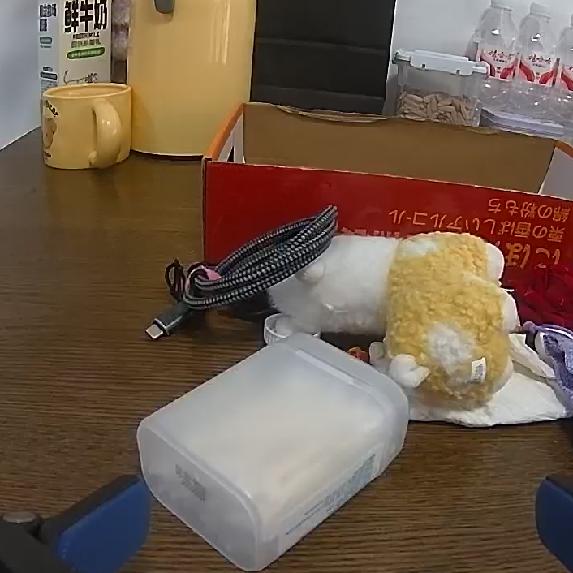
which way does the black paper bag at (325, 0) need to move to get to the yellow thermos? left or right?
Left.
Is the yellow mug farther from the camera or closer to it than the frosted plastic container at (272, 446)?
Farther.
Identify the direction, left or right, in which the open red cardboard box at (430, 211) must move to be horizontally centred in the picture.
Left.
For the open red cardboard box at (430, 211) to end up at the frosted plastic container at (272, 446), does it shift right or left?
Left.
Which way, right or left, should the yellow mug be shifted to be centred horizontally in the image?
Right.
To get to the yellow mug, what vertical direction in the photo does the black paper bag at (325, 0) need to move in?
Down.
